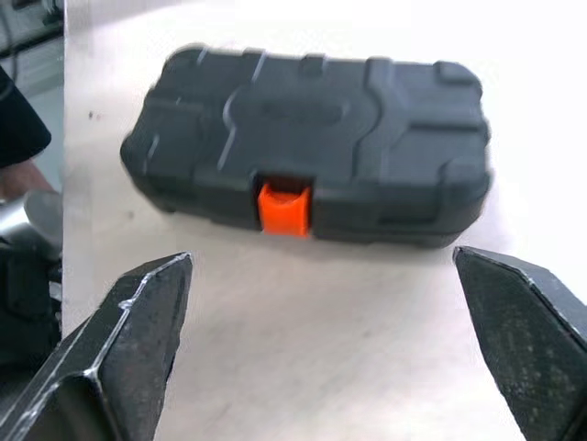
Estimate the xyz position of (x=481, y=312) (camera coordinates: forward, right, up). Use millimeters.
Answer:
(86, 46, -22)

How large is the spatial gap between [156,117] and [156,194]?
0.170ft

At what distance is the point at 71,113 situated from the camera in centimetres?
34.2

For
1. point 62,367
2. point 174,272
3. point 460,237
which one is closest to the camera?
point 62,367

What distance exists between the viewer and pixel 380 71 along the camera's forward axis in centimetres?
24.2

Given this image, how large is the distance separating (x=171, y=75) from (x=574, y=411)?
0.274m

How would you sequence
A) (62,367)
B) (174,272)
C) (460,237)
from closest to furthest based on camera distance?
(62,367), (174,272), (460,237)

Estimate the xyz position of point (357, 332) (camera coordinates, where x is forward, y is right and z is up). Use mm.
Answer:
(206, 39, -63)

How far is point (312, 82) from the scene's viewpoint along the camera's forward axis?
0.241 meters

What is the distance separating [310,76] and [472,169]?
0.120 m

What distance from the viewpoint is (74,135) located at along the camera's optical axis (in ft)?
1.066

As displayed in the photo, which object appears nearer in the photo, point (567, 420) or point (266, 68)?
point (567, 420)

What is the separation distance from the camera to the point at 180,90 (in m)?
0.250

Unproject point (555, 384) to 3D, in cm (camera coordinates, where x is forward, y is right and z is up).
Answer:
(6.1, 4.6, -2.8)

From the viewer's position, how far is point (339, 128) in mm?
218

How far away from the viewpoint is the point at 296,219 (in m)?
0.210

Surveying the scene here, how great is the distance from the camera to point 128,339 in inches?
2.50

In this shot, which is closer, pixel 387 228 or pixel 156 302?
pixel 156 302

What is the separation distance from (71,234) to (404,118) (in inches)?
10.55

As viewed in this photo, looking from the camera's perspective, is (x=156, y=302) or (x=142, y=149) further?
(x=142, y=149)

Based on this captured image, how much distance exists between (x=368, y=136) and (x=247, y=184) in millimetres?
77

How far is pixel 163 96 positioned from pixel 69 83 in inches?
7.52

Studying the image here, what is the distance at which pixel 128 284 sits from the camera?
0.234 feet
